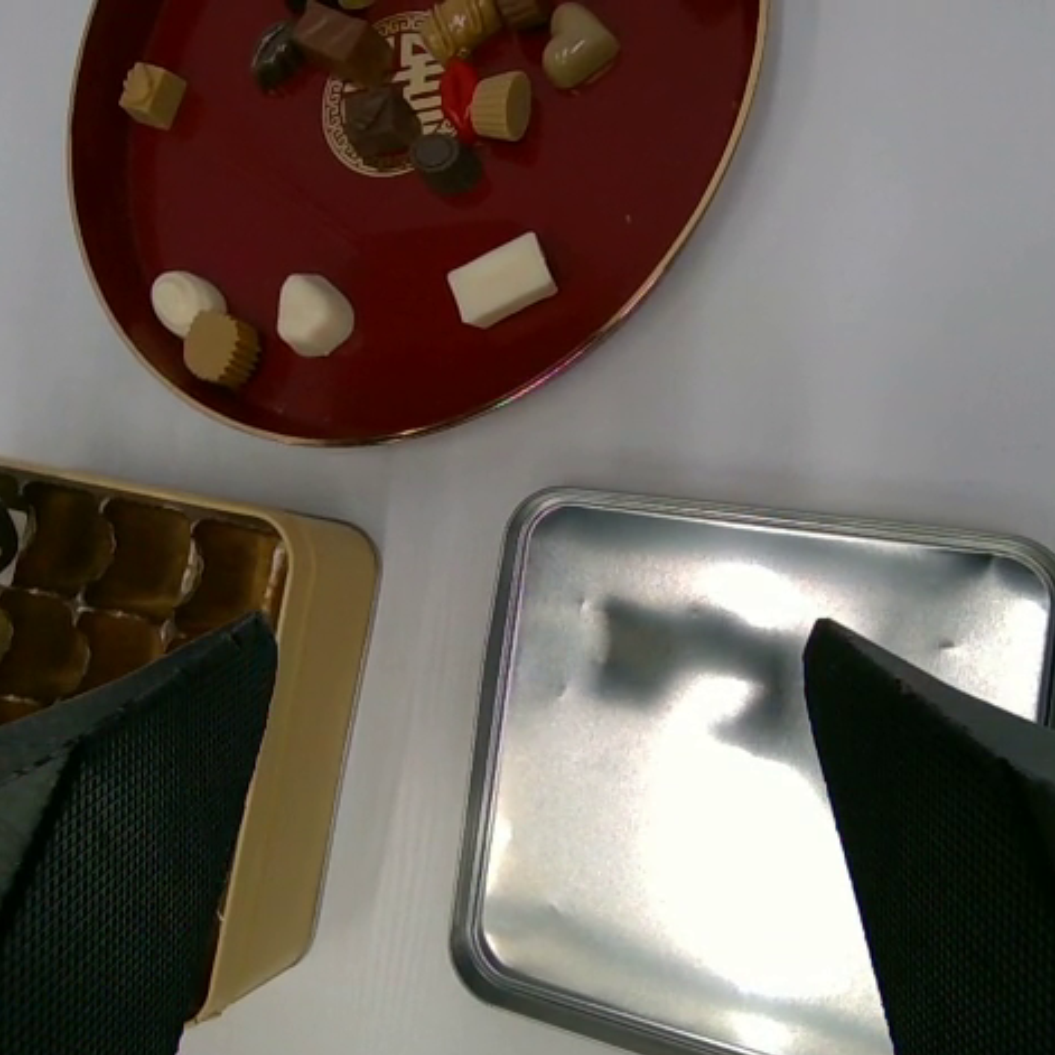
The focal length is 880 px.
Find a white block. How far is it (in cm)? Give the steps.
Pixel: (511, 278)
Edge pixels: (458, 304), (544, 263)
Size in the image = √((544 − 458)² + (304 − 263)²) = 95 px
Real size ≈ 3.6 cm
Distance = focal length × real size / size in the image = 880 × 3.6 / 95 = 33.3 cm
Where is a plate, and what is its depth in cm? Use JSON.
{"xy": [247, 195], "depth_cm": 38.1}
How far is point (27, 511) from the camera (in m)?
0.346
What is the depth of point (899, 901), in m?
0.110
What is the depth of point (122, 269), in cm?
38.5
